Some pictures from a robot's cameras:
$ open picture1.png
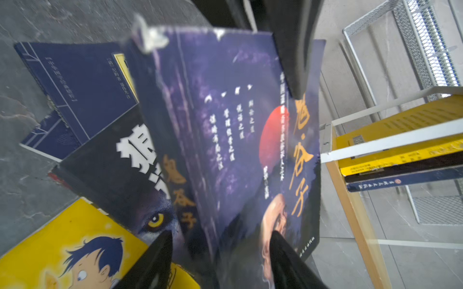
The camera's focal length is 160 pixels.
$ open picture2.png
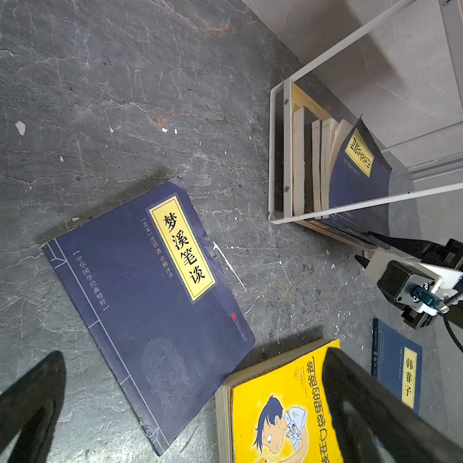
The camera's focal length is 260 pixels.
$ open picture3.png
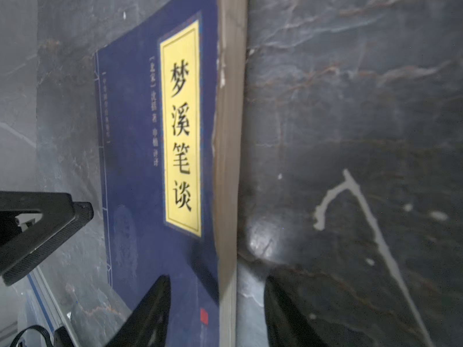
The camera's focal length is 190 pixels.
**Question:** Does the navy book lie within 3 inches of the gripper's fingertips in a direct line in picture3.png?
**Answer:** No

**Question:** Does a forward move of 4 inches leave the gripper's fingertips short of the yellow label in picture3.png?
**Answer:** No

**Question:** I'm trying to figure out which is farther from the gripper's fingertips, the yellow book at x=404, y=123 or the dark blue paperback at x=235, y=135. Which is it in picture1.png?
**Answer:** The yellow book

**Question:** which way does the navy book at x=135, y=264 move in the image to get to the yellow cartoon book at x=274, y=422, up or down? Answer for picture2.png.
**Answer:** Down

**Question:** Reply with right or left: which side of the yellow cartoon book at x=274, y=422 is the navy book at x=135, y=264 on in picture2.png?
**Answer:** Left

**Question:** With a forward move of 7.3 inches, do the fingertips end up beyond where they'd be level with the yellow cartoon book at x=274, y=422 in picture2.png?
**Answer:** Yes

